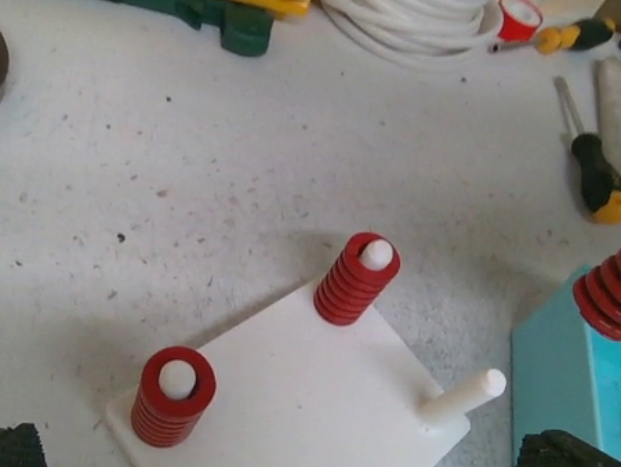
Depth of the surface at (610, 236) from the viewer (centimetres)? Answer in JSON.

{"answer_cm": 46.3}

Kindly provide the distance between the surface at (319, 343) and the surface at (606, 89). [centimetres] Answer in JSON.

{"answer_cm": 47.0}

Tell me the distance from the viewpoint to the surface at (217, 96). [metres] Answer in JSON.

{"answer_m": 0.403}

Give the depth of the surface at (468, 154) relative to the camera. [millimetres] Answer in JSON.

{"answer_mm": 462}

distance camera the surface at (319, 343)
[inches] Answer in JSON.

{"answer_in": 11.6}

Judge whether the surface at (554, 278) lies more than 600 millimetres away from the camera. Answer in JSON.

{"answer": false}

